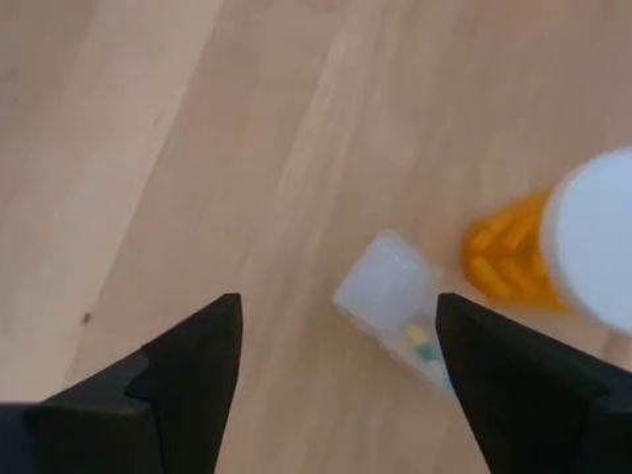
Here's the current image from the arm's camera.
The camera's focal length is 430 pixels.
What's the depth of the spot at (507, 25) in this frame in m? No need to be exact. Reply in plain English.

Relative to the camera, the spot at (507, 25) sits at a depth of 0.18 metres.

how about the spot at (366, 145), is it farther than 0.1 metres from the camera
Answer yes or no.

Yes.

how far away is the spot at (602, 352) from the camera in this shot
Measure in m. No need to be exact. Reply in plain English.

The camera sees the spot at (602, 352) at a depth of 0.16 metres.

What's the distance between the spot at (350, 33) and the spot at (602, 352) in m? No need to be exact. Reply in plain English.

Taking depth into account, the spot at (350, 33) and the spot at (602, 352) are 0.16 metres apart.

